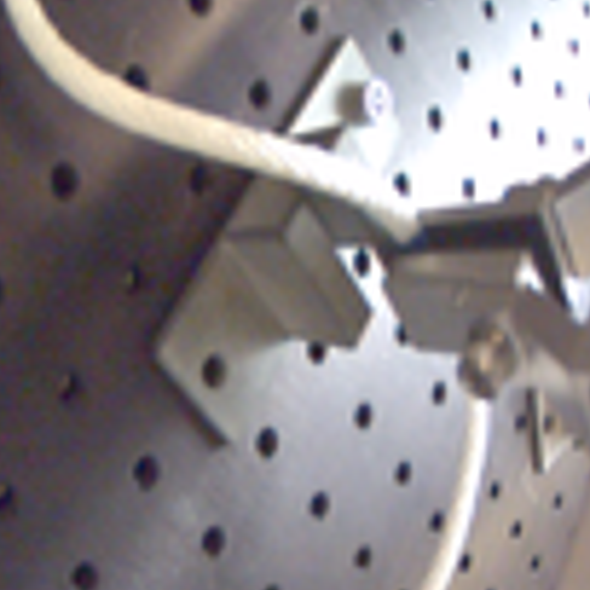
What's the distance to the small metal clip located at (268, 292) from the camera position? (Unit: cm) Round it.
15 cm
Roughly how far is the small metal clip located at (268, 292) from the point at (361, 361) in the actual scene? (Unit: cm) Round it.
4 cm
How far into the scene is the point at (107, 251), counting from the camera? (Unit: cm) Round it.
13 cm
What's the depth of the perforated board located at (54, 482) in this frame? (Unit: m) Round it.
0.13 m
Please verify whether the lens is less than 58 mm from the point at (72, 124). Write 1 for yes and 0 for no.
0
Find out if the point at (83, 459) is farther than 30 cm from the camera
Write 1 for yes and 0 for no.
0
